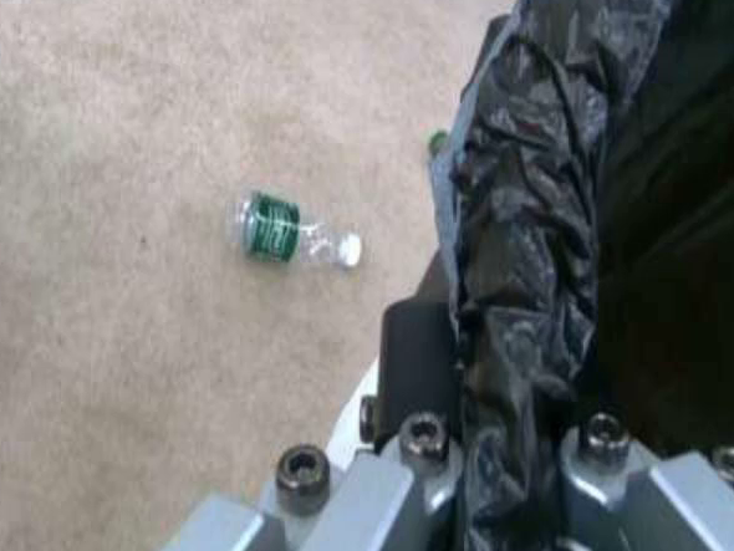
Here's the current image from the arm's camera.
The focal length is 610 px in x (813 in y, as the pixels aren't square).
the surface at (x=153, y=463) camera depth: 59.6 cm.
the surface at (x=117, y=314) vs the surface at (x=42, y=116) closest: The surface at (x=117, y=314).
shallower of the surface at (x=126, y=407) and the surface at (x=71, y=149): The surface at (x=126, y=407).
